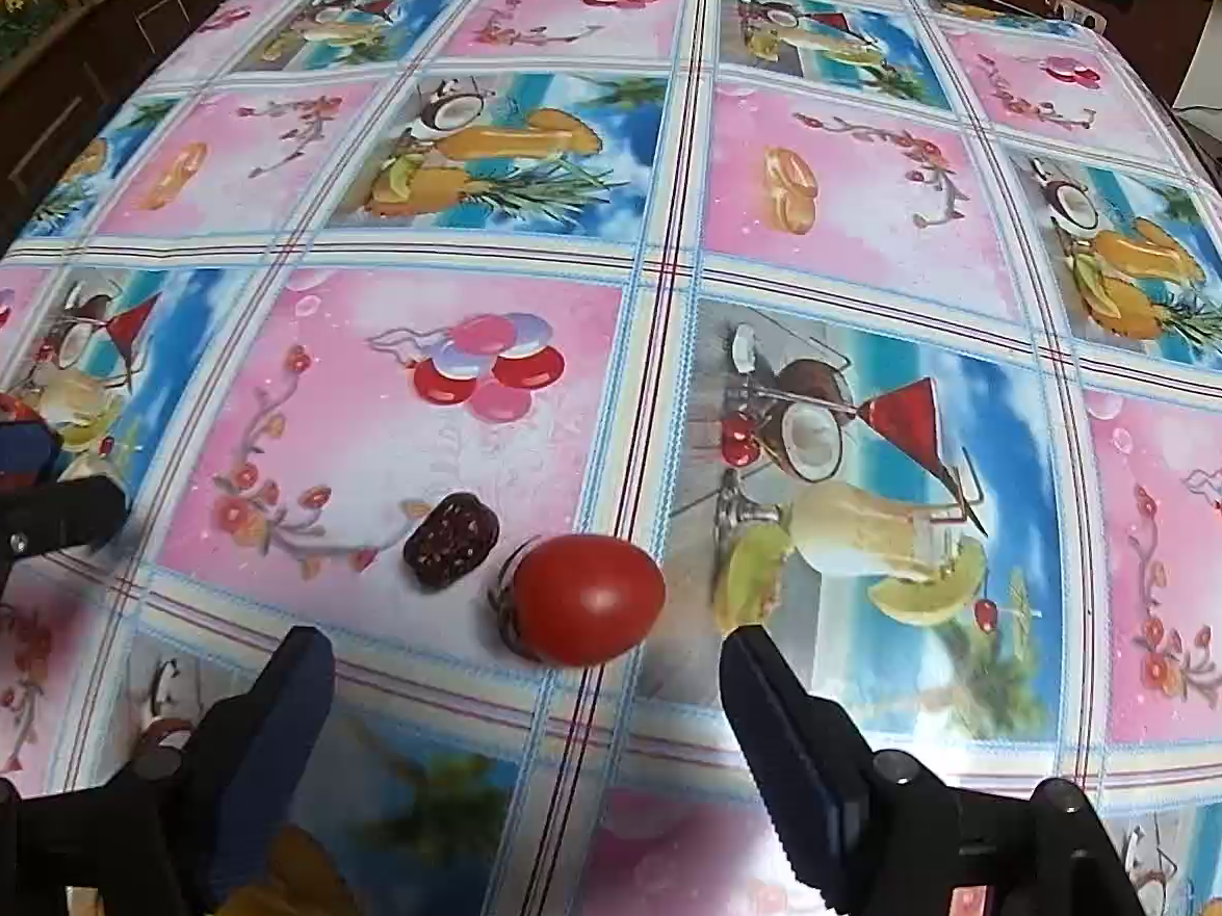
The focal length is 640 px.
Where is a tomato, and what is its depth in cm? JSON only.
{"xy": [585, 597], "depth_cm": 13.1}
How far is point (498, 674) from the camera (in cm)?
15.1
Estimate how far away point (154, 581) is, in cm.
17.4
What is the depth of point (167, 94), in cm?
31.3
